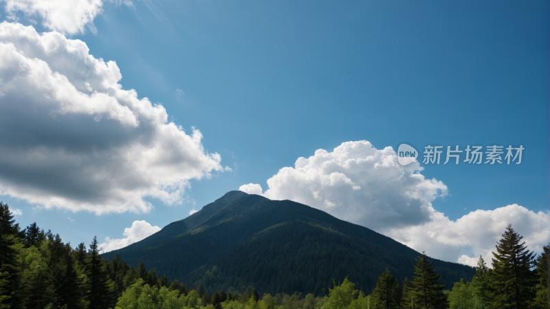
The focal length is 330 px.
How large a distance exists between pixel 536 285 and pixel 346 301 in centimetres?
3525

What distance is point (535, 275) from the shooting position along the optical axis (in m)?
50.5

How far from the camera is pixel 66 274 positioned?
204 feet

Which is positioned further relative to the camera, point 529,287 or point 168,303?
point 168,303

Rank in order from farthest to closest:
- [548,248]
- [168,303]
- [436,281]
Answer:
[168,303], [436,281], [548,248]

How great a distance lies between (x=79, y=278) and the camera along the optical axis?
6331 cm

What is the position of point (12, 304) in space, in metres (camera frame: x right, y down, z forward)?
(-41.55, 23.68, 52.50)

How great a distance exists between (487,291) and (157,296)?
68.1 m

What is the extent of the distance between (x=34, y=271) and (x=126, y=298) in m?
21.5

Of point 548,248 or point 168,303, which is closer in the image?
point 548,248

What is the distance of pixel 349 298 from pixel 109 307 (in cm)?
5508

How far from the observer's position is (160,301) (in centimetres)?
7350

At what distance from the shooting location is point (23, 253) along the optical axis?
73.6 m

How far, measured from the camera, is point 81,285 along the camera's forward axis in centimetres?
6344

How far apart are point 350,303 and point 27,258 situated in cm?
6927

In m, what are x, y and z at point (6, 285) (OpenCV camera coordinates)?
(-42.44, 20.76, 52.53)

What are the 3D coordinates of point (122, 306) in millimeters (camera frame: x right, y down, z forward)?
(-33230, 33006, 72188)

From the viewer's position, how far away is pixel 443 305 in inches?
2399

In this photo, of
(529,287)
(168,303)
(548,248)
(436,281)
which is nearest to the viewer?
(548,248)

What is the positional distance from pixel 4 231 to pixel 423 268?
86.4 m

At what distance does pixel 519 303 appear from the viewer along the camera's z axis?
49906mm

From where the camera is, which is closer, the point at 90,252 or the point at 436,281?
the point at 436,281

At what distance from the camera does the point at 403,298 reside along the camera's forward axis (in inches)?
2859
